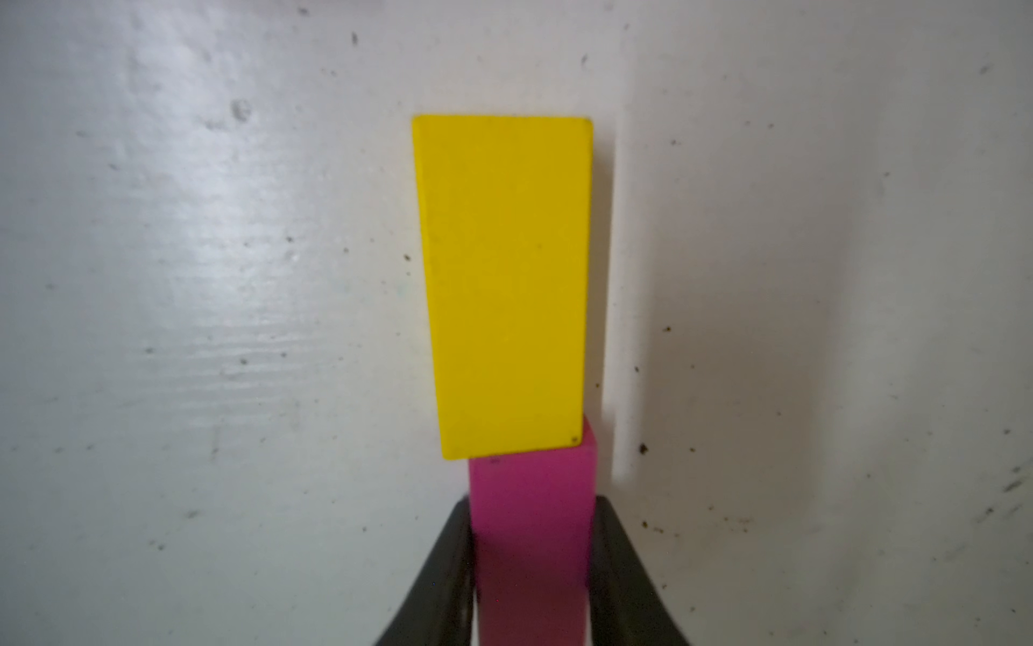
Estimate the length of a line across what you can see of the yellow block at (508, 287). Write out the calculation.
Actual size ~ 3.0 cm
Edges: (427, 287), (586, 287)
Size in the image = 586 - 427 = 159 px
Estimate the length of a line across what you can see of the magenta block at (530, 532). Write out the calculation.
Actual size ~ 2.7 cm
Edges: (474, 532), (590, 532)
Size in the image = 590 - 474 = 116 px
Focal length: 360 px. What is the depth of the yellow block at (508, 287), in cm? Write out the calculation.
Distance = focal length * actual size / size in the image = 360 * 3.0 / 159 = 6.8 cm
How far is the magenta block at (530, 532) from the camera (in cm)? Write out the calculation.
Distance = focal length * actual size / size in the image = 360 * 2.7 / 116 = 8.4 cm
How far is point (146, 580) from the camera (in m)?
0.089
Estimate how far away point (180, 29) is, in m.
0.060
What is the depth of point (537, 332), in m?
0.072
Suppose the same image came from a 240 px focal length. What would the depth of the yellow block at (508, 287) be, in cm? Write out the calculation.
Distance = focal length * actual size / size in the image = 240 * 3.0 / 159 = 4.5 cm
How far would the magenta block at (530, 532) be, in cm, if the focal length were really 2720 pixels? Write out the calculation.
Distance = focal length * actual size / size in the image = 2720 * 2.7 / 116 = 63.3 cm
